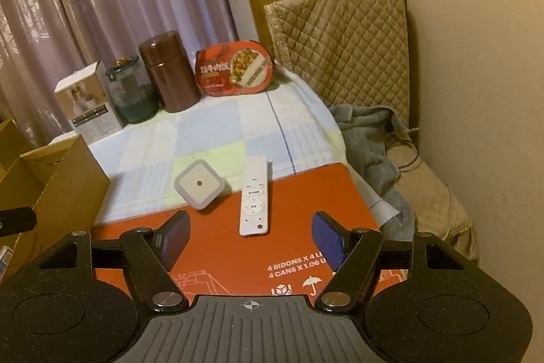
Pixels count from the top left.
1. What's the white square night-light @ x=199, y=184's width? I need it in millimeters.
67 millimeters.
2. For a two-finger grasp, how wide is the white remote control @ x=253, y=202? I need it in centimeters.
4.0 centimeters.
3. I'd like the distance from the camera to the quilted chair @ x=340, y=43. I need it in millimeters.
731 millimeters.
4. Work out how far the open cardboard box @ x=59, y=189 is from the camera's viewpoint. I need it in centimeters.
39.4 centimeters.
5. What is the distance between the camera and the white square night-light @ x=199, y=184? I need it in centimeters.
43.6 centimeters.
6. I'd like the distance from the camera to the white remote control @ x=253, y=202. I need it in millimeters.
412 millimeters.
